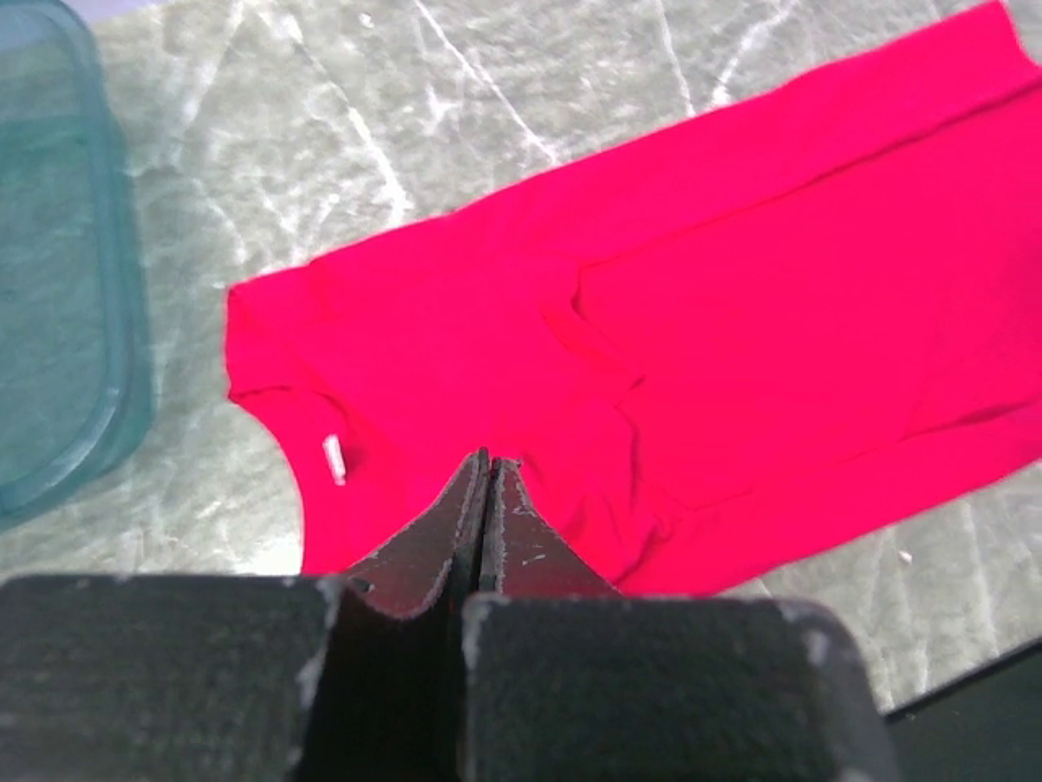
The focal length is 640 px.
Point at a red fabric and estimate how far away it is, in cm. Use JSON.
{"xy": [743, 333], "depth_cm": 43.8}
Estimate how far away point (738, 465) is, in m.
0.413
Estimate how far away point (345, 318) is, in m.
0.434
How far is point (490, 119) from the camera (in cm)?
49.4
